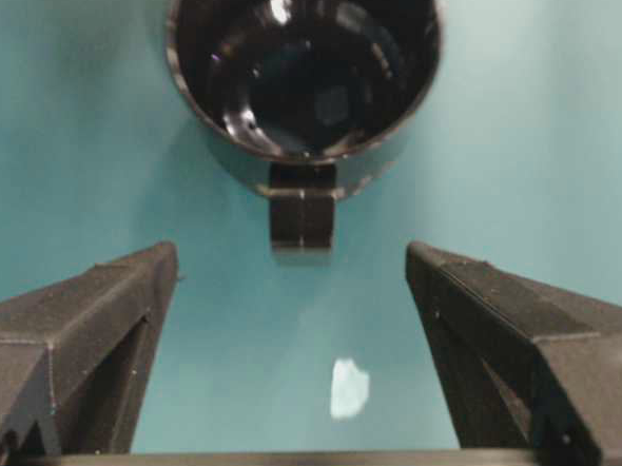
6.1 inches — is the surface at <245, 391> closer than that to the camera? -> nope
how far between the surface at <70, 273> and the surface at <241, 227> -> about 2.4 inches
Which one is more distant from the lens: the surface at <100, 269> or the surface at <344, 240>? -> the surface at <344, 240>
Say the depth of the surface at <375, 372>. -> about 8.8 inches
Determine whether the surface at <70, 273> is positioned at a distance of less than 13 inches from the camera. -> yep
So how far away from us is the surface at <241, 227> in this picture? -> about 9.2 inches
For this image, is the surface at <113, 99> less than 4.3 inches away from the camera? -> nope
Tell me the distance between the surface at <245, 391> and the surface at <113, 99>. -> about 4.5 inches
